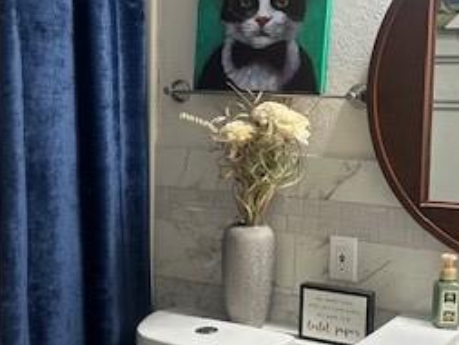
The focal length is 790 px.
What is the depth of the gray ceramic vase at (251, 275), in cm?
213.1
